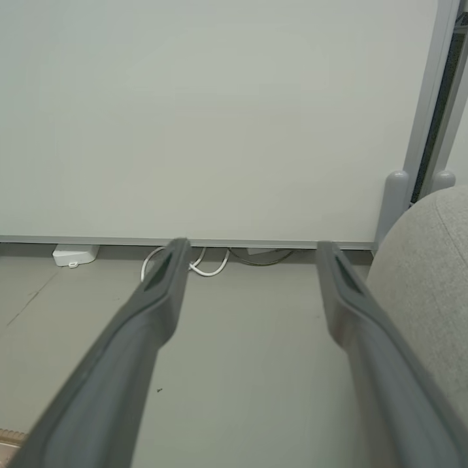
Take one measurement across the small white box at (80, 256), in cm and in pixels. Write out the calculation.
Real size ~ 9.9 cm
Edges: (53, 256), (96, 256)
Size in pixels = 96 - 53 = 43 px
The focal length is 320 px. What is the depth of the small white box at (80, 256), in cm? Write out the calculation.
Depth = focal length * real size / size in pixels = 320 * 9.9 / 43 = 73.7 cm
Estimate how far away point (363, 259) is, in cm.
74.9
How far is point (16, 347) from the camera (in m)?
0.591
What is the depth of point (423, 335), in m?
0.237
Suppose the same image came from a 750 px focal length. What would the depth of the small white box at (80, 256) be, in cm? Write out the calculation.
Depth = focal length * real size / size in pixels = 750 * 9.9 / 43 = 172.7 cm
